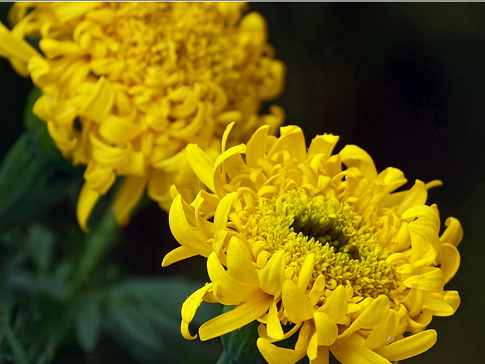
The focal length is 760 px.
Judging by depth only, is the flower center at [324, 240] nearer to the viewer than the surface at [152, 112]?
Yes
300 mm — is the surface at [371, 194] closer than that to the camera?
Yes
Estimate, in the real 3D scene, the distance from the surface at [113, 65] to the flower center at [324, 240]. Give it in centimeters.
7.2 cm
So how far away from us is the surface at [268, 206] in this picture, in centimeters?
15.5 cm
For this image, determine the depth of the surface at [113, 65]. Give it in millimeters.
186 mm
